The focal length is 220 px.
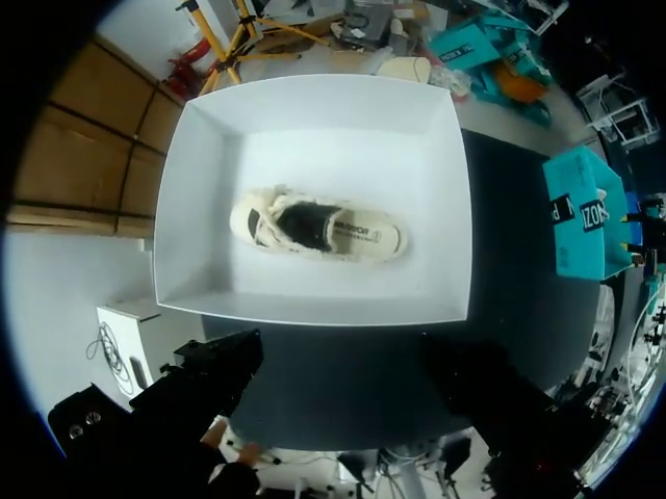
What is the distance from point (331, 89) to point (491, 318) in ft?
1.567

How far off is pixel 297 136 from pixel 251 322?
13.23 inches

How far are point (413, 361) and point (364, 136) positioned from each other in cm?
40.7

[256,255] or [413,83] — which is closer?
[413,83]

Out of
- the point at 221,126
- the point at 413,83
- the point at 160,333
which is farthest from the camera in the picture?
the point at 160,333

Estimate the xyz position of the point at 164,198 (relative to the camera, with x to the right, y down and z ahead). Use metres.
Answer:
(-0.234, -0.078, 0.217)

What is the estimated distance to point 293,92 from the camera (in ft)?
0.775

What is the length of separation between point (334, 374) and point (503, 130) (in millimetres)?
1809

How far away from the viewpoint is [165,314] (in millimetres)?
1073

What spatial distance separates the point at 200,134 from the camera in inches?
10.37

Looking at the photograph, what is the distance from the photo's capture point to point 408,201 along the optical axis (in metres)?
0.343

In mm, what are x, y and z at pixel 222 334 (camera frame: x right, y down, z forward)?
(-218, 144, 348)

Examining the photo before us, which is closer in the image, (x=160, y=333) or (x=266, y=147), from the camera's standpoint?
(x=266, y=147)

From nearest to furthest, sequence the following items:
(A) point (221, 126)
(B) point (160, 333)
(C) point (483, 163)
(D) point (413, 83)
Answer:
(D) point (413, 83), (A) point (221, 126), (C) point (483, 163), (B) point (160, 333)

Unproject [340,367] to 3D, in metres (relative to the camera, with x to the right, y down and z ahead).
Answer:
(0.002, 0.192, 0.347)

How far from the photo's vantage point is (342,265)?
0.344 metres

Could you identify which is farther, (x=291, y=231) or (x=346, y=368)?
(x=346, y=368)

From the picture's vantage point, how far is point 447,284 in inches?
10.00

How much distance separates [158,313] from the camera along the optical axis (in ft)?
3.527

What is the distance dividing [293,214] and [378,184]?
153 mm

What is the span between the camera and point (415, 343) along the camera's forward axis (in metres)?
0.346

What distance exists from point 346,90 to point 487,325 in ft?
1.539

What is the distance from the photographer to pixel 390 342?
1.136 ft
